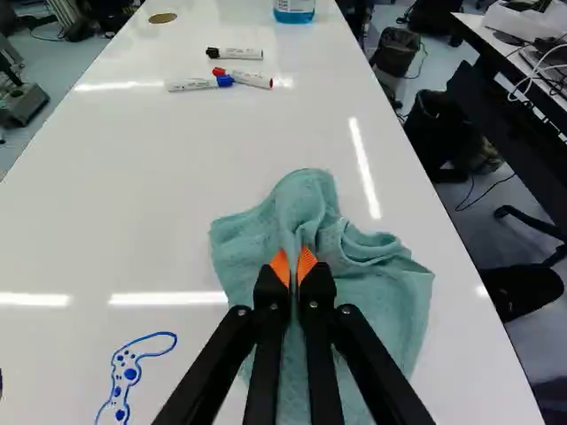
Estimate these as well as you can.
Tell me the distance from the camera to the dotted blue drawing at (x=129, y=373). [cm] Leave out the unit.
17.4

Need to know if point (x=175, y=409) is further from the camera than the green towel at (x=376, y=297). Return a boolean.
False

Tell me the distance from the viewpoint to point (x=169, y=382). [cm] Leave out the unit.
17.2

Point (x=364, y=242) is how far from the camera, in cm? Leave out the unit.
21.1

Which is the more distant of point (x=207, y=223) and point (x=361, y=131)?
point (x=361, y=131)

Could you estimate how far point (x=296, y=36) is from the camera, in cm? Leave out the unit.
50.8

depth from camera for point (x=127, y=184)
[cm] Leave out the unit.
26.7

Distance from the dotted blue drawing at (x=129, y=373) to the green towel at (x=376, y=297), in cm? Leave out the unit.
22.1

